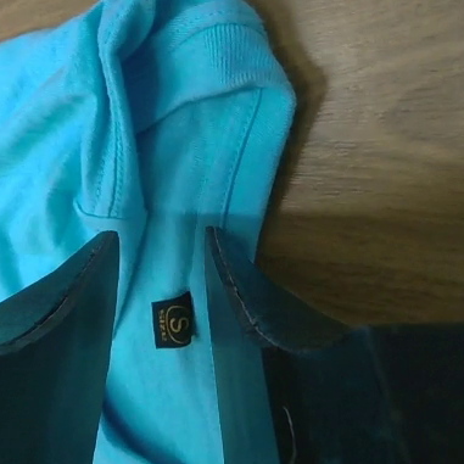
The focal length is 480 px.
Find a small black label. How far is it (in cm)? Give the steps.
Location: (173, 314)
Opposite edges: (172, 299), (175, 347)
Apparent size = sqrt((175 - 172)**2 + (347 - 299)**2) = 48 px
Physical size ~ 1.6 cm
Depth = focal length * physical size / apparent size = 480 * 1.6 / 48 = 16.0 cm
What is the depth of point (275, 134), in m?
0.128
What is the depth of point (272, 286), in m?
0.096
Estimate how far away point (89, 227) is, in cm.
16.7
